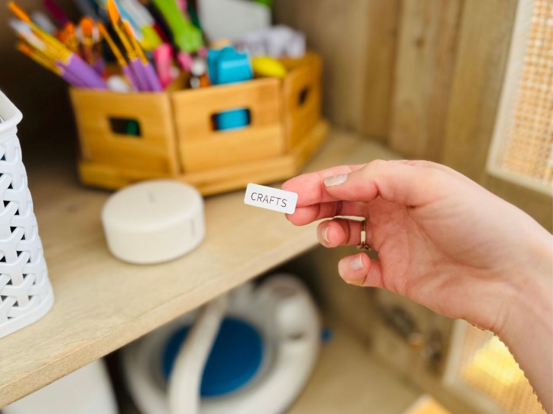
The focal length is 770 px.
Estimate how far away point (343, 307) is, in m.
1.012
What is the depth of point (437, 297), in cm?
64.2
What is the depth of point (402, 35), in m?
0.802
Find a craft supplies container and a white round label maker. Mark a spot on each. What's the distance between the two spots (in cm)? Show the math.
Craft supplies container: at (194, 133), depth ≈ 75.7 cm
White round label maker: at (154, 222), depth ≈ 68.1 cm
Difference in the image plane ≈ 9.1 cm
Depth difference = 75.7 - 68.1 = 7.6 cm
Distance = √(difference in the image plane² + depth difference²) = √(9.1² + 7.6²) = 11.9 cm
